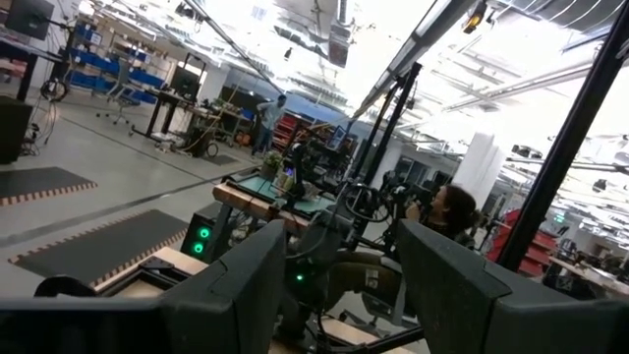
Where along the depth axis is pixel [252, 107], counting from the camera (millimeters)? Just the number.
6122
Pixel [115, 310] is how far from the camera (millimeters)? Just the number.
35
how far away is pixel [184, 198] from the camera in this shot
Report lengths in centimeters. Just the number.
388.7
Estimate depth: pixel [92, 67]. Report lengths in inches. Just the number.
206.2
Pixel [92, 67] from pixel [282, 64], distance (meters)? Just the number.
3.159
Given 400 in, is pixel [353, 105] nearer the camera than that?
yes
